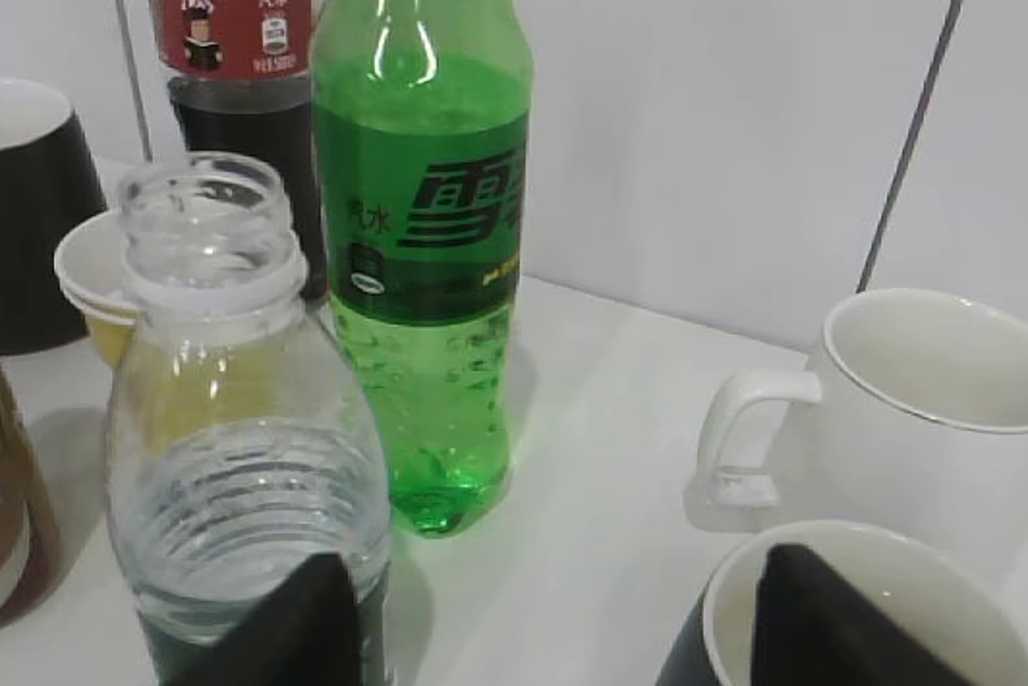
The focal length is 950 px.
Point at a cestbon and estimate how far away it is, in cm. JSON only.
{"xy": [240, 484], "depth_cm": 18.9}
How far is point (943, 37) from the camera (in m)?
0.355
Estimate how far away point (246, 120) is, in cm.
38.6
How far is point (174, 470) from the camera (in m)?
0.185
